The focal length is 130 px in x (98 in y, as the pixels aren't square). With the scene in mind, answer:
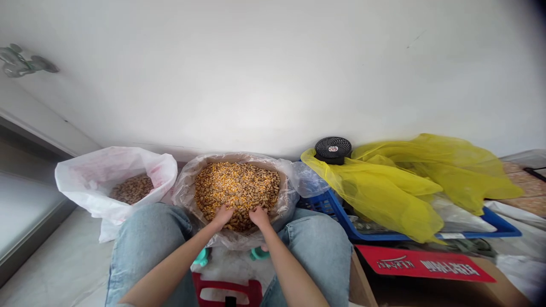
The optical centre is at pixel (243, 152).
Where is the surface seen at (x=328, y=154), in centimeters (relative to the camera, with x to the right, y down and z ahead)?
(40.1, 1.1, 63.8)

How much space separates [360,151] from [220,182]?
0.70m

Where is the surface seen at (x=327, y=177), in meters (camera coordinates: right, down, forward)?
(0.319, 0.127, 0.509)

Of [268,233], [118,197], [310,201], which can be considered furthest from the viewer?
[118,197]

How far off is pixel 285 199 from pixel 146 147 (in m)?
0.76

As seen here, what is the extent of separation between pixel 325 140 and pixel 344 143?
0.257 feet

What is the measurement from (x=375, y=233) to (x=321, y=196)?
252 millimetres

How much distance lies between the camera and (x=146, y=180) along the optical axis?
0.78 m

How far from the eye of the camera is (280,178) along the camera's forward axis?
709 mm

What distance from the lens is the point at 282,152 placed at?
2.422 ft

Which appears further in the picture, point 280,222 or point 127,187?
point 127,187

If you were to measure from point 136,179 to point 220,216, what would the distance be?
676mm

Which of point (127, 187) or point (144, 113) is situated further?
point (127, 187)

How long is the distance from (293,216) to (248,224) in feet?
0.60

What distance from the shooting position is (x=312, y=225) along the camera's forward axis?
351 millimetres

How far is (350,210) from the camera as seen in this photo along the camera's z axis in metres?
0.58

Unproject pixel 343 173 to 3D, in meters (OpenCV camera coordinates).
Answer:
(0.412, 0.119, 0.555)

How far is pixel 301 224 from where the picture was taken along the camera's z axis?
380 millimetres

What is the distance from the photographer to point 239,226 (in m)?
0.53

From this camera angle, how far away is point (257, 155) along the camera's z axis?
0.72m

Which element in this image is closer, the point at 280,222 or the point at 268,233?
the point at 268,233

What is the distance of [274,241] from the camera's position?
350mm

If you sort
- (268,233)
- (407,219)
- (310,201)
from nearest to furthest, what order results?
1. (268,233)
2. (407,219)
3. (310,201)
